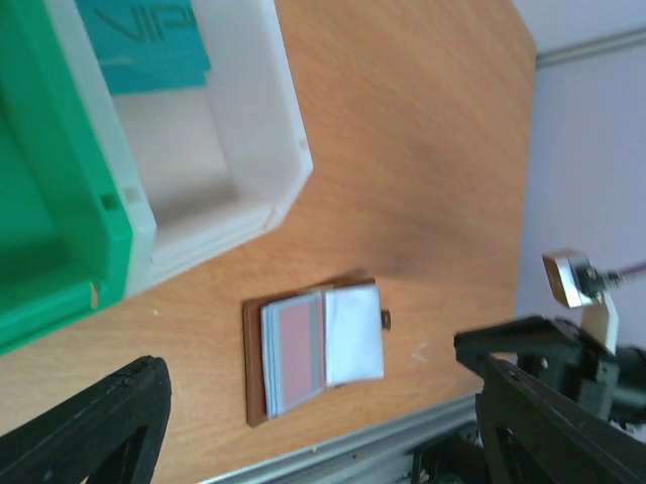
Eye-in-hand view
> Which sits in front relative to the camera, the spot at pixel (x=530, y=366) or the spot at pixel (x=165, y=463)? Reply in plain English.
Between the spot at pixel (x=165, y=463) and the spot at pixel (x=530, y=366), the nearer to the camera turns out to be the spot at pixel (x=165, y=463).
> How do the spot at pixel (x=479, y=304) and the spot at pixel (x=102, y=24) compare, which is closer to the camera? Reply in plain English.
Comparing the spot at pixel (x=479, y=304) and the spot at pixel (x=102, y=24), the smaller distance from the camera belongs to the spot at pixel (x=102, y=24).
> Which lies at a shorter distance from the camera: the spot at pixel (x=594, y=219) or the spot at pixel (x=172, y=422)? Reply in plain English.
Of the two, the spot at pixel (x=594, y=219) and the spot at pixel (x=172, y=422), the one nearest the camera is the spot at pixel (x=172, y=422).
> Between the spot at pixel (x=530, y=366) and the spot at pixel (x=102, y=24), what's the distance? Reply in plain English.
The distance separating the spot at pixel (x=530, y=366) and the spot at pixel (x=102, y=24) is roughly 0.377 m.
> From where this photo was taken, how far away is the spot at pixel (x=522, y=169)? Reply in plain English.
The depth of the spot at pixel (x=522, y=169) is 0.786 m.
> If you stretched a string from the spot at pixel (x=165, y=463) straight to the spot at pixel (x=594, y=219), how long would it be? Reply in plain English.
The real-world distance between the spot at pixel (x=165, y=463) and the spot at pixel (x=594, y=219) is approximately 0.815 m.
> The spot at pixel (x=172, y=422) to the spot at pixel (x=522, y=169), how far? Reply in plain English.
Between the spot at pixel (x=172, y=422) and the spot at pixel (x=522, y=169), the distance is 0.769 m.
